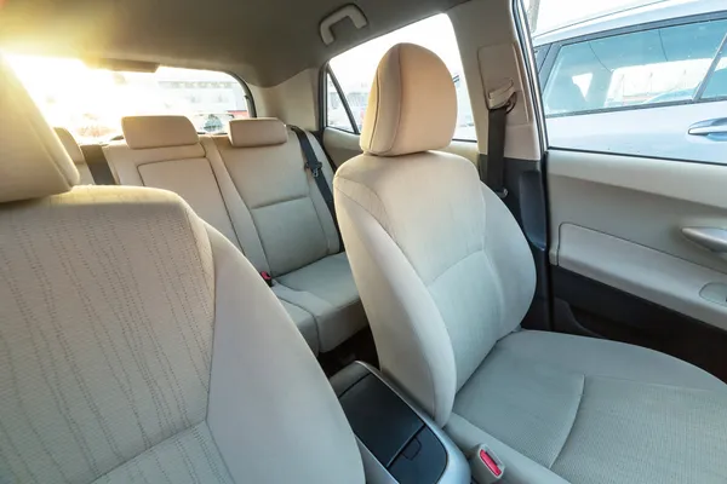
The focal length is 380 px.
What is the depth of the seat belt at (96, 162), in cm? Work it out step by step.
Endpoints: (90, 144), (105, 185)
Real span ≈ 19.4 cm
Span in pixels = √((105 − 90)² + (185 − 144)²) = 44 px
Depth = focal length × real span / span in pixels = 380 × 19.4 / 44 = 167.5 cm
